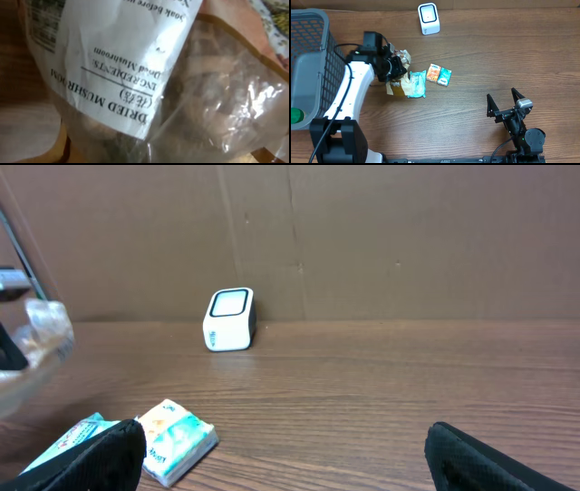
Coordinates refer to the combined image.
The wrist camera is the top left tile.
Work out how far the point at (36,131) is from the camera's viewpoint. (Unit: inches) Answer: 7.6 inches.
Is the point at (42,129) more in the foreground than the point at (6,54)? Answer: No.
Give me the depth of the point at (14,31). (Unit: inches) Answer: 6.6 inches.
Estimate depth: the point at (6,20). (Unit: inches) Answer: 6.4 inches.
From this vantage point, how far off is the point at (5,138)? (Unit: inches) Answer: 7.2 inches.
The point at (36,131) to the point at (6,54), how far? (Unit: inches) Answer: 2.7 inches.
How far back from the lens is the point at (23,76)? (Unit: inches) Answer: 7.0 inches.
